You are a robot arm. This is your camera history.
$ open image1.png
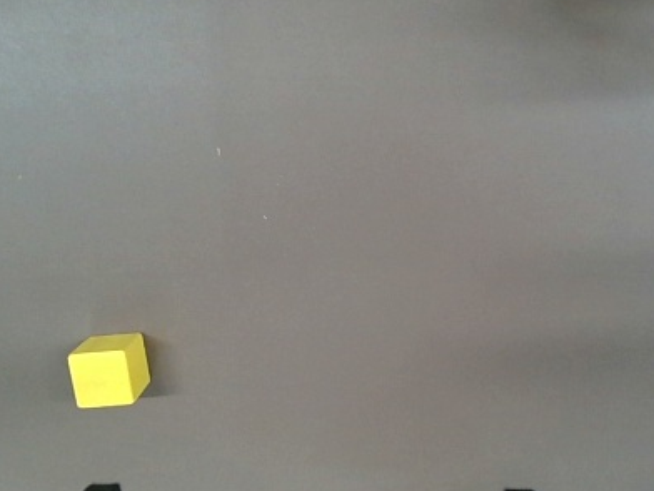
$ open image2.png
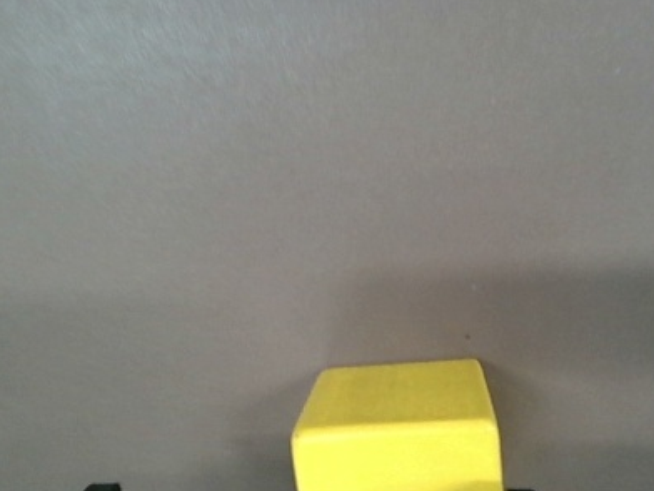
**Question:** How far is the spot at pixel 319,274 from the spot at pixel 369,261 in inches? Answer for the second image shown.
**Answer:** 0.6 in

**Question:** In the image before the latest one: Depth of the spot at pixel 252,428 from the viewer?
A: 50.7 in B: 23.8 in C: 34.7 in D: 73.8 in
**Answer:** B

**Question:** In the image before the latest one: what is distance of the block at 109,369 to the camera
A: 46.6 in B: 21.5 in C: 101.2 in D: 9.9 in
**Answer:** B

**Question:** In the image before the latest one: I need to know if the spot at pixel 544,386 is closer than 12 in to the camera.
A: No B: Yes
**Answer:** A

